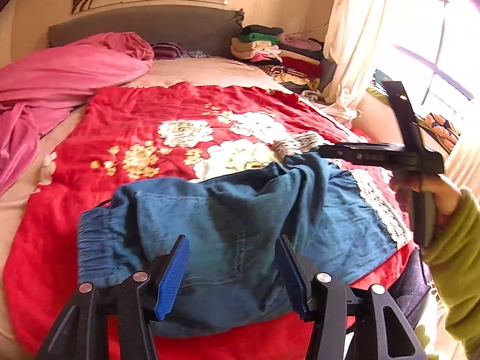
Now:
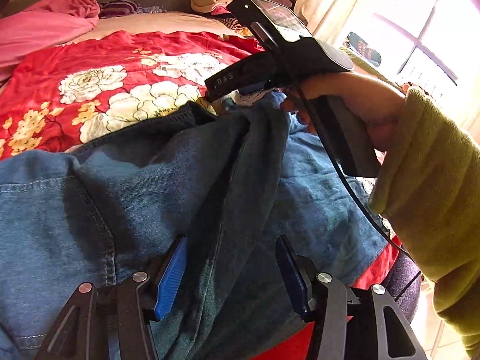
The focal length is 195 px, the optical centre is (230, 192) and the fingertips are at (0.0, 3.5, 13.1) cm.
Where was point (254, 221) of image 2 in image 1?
[311, 229]
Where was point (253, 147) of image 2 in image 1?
[309, 189]
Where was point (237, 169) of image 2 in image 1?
[303, 200]
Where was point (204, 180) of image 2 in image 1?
[287, 206]
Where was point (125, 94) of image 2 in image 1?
[218, 147]
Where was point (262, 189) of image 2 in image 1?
[316, 211]
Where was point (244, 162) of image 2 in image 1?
[305, 197]
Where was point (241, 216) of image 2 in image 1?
[306, 225]
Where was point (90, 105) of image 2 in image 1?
[194, 151]
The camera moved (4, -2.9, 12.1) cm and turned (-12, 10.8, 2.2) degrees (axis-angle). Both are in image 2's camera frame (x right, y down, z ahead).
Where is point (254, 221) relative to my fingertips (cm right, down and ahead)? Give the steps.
In image 1: (311, 229)
Lens distortion: too large to triangulate
Depth ≈ 12.7 cm
Right of the camera = (x − centre x) × depth / focal length = (254 − 230) × 12.7 / 195 = 1.6 cm
Down from the camera = (y − centre y) × depth / focal length = (221 − 192) × 12.7 / 195 = 1.9 cm
From the fingertips = (right, down, depth) − fingertips = (1.6, 1.9, 12.7) − (0.0, 3.5, 13.1) = (1.6, -1.6, -0.4) cm
Between the fingers? maybe
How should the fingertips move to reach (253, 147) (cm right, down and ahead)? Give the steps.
In image 1: (309, 189)
Lens distortion: too large to triangulate
Depth ≈ 14.1 cm
Right of the camera ≈ 1.7 cm
Down from the camera ≈ -3.4 cm
From the fingertips = (right, down, depth) − fingertips = (1.7, -3.4, 14.1) − (0.0, 3.5, 13.1) = (1.7, -6.9, 1.0) cm
Between the fingers? no
